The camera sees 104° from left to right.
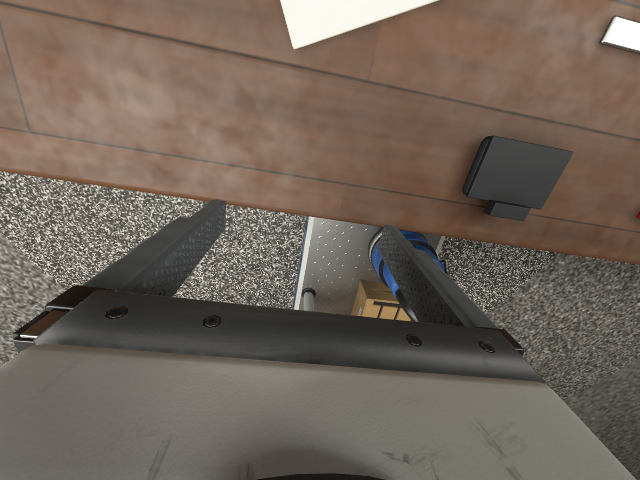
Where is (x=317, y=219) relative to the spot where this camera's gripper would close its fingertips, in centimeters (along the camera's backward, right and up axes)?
(-70.8, 0.2, 6.4)

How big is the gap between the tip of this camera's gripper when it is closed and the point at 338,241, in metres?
0.755

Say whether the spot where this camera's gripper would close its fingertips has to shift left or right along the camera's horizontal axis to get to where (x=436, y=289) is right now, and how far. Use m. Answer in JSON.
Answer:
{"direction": "right", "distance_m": 0.071}

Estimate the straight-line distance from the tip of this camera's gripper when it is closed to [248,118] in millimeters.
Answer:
229

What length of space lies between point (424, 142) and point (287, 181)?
214 millimetres

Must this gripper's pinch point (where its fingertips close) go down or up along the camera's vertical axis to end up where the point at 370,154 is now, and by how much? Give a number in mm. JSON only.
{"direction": "up", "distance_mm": 117}

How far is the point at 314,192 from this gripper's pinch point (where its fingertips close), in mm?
199

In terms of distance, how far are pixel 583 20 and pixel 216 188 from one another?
54.0 cm

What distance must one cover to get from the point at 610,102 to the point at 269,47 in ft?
1.605

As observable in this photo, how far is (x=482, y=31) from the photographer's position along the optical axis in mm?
320

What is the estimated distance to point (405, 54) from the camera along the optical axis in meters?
0.326

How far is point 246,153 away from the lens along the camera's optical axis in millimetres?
367

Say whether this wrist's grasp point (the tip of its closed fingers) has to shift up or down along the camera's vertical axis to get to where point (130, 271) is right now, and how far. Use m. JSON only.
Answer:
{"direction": "down", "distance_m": 0.023}

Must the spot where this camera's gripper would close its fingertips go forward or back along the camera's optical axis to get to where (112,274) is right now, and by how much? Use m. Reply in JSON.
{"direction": "back", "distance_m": 0.113}

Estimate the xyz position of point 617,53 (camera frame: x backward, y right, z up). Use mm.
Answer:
(-338, 401, 252)

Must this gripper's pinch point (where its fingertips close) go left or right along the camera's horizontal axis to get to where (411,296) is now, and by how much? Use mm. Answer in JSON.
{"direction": "right", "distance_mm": 66}

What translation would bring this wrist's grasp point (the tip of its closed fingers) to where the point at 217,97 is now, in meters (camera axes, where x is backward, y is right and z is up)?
(-0.128, -0.126, 0.180)

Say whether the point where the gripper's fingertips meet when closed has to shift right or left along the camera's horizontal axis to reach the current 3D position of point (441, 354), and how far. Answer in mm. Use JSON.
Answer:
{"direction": "right", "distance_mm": 46}

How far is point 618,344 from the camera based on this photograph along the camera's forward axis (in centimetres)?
168.5

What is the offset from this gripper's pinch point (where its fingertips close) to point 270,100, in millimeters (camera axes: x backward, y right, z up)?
(-133, -56, 178)
